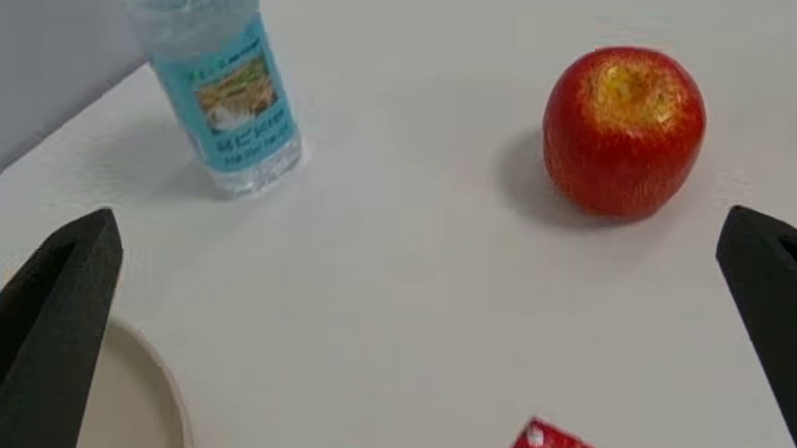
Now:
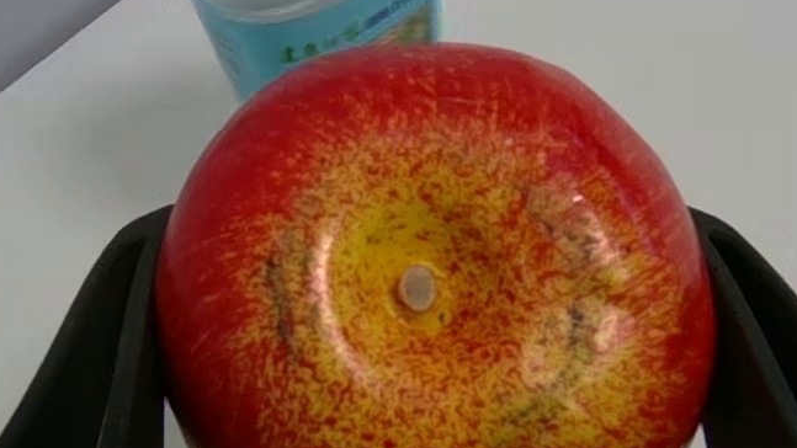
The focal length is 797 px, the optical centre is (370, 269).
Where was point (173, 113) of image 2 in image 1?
[146, 146]
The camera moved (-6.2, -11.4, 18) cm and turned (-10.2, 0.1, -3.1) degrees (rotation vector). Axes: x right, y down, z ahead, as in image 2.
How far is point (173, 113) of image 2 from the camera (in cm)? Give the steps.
Same point in image 1: (146, 146)
Lens distortion: small
Corrected for the turn = (146, 146) rotated by (10.2, -0.1, 3.1) degrees = (145, -18)
Parallax in y = -18 - 113 = -131 px
Pixels from centre = -18 - 269 = -287 px
Depth = (focal length * move down - pixels from centre * move ahead) / parallax = (797 * (-11.4) - (-287) * 18) / (-131) = (-9085.8 - (-5166)) / (-131) = -3919.8 / (-131) = 29.9 cm
